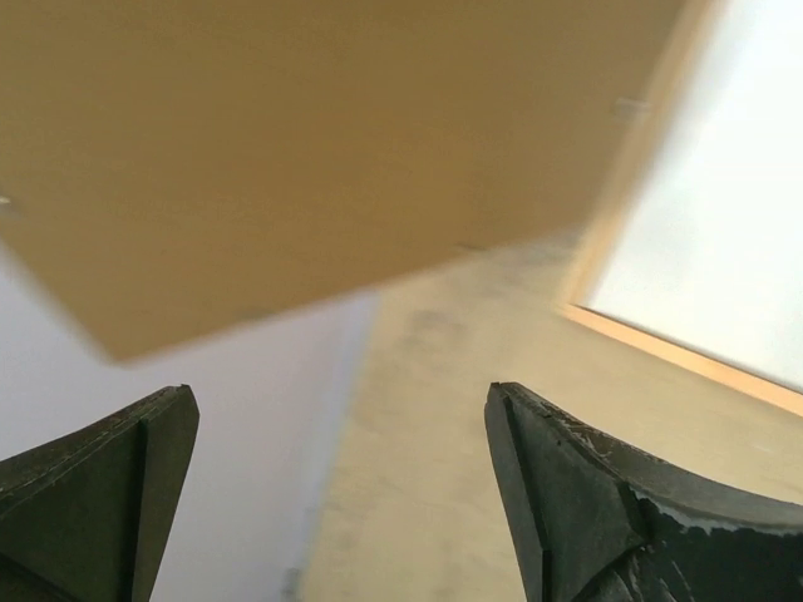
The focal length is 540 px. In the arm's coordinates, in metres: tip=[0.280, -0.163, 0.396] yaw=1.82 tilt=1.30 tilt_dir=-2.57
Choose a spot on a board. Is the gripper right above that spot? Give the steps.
Board: pixel (270, 151)
Going straight down, the gripper lands at: (752, 449)
Offset right in the picture ≈ -0.102 m
Offset up in the picture ≈ 0.145 m
Picture right, in the arm's axes = (cos(yaw), sin(yaw)) = (cos(1.82), sin(1.82)) = (-0.247, 0.969)
Picture up, in the arm's axes = (-sin(yaw), cos(yaw)) = (-0.969, -0.247)
Move = offset right · picture right + offset up · picture up = -0.102 · (-0.247, 0.969) + 0.145 · (-0.969, -0.247) = (-0.115, -0.135) m
Target = tip + move = (0.280, -0.163) + (-0.115, -0.135) = (0.165, -0.298) m
Length of the move = √((-0.115)² + (-0.135)²) = 0.177 m
Lined up (within 0.02 m)? 0.177 ≥ 0.02, so no
